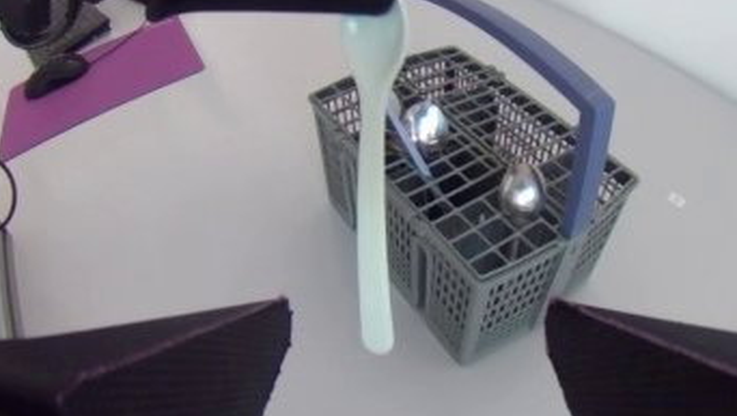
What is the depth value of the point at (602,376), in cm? The point at (602,376) has a depth from the camera of 7.8 cm.
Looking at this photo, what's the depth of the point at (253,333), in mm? The depth of the point at (253,333) is 89 mm.
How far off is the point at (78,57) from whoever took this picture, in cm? The range from the camera to the point at (78,57) is 68.3 cm.
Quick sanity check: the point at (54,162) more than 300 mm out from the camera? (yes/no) Yes.
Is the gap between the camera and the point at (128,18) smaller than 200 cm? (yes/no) Yes.
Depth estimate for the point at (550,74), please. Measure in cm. In this image, the depth of the point at (550,74) is roughly 23.1 cm.
